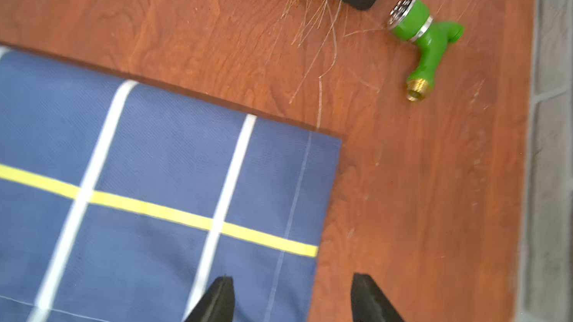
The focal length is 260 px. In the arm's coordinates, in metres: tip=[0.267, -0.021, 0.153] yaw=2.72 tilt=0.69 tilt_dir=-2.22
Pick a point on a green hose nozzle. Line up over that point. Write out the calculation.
Green hose nozzle: at (423, 37)
Where the gripper would land: (269, 241)
Gap right in the image ≈ 0.166 m
Gap up in the image ≈ 0.200 m
Image right, in the arm's axes = (cos(yaw), sin(yaw)) = (cos(2.72), sin(2.72)) = (-0.912, 0.409)
Image up, in the arm's axes = (-sin(yaw), cos(yaw)) = (-0.409, -0.912)
Move = gap right × image right + gap up × image up = 0.166 × (-0.912, 0.409) + 0.200 × (-0.409, -0.912) = (-0.233, -0.115) m
Goal = tip + move = (0.267, -0.021) + (-0.233, -0.115) = (0.034, -0.136) m
Length of the move = √((-0.233)² + (-0.115)²) = 0.260 m
Lined up before the move (within 0.02 m)? 0.260 ≥ 0.02, so no
